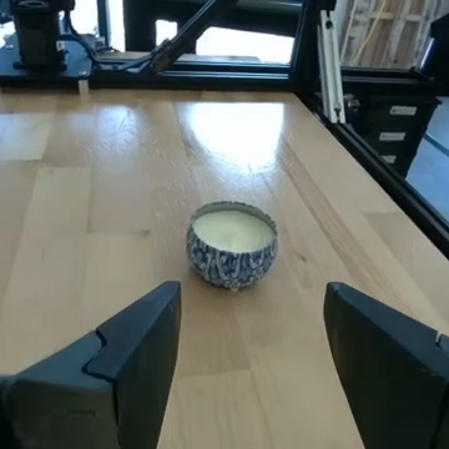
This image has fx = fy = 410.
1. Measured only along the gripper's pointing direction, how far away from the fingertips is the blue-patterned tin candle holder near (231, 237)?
15.6 cm
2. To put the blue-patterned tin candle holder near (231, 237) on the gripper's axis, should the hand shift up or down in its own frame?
down
